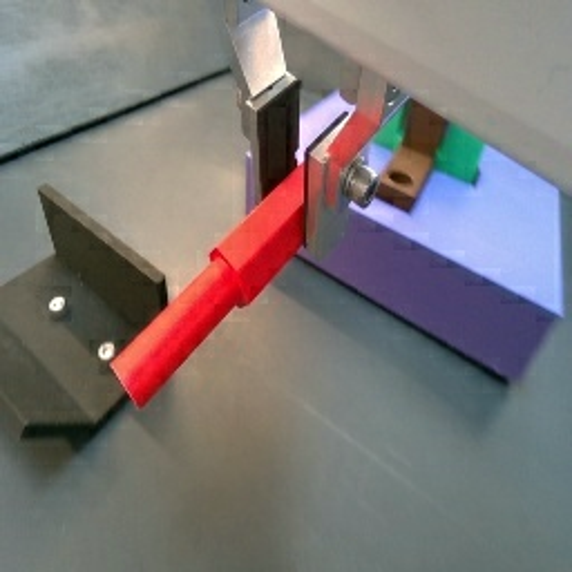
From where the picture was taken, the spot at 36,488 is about 172mm away.
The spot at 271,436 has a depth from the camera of 200mm.
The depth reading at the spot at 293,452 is 196mm.
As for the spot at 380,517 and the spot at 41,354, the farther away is the spot at 41,354.
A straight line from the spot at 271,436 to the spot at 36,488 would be 120mm long.
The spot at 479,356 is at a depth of 241mm.
